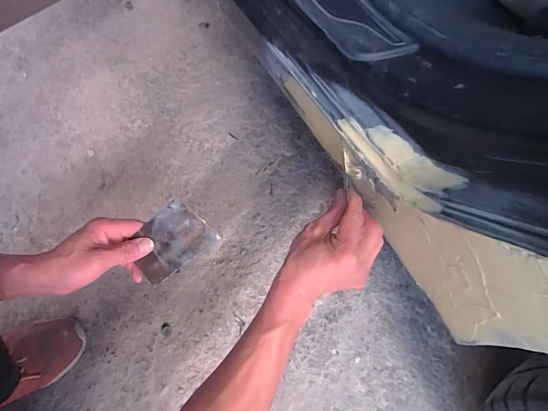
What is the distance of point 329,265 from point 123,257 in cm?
24.3

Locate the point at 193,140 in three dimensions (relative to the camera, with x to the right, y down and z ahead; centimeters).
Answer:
(-18.4, -14.8, 71.1)

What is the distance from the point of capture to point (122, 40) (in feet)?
2.66

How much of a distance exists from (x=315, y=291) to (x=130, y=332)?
38.4cm

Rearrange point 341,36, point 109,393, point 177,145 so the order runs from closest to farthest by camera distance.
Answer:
point 341,36 < point 109,393 < point 177,145

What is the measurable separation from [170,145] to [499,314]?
24.78 inches

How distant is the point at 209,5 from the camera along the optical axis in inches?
34.43

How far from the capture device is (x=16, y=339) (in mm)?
509

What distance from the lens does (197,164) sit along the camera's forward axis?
69.0cm

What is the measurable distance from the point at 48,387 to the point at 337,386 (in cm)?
50.0

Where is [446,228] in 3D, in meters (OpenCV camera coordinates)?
(0.157, 0.021, 0.312)

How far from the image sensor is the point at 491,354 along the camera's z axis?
1.986 ft

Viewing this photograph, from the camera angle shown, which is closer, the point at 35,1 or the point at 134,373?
the point at 35,1

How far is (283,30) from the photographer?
44.8 cm

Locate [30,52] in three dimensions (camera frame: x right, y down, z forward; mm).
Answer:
(-624, -392, 764)

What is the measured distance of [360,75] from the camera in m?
0.40

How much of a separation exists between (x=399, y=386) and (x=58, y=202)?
0.74m

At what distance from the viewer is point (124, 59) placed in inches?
30.83

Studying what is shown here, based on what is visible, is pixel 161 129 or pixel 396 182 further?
pixel 161 129

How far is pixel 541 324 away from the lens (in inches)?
10.66

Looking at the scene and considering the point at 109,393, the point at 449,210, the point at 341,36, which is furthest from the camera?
the point at 109,393

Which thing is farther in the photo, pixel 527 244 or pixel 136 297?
pixel 136 297
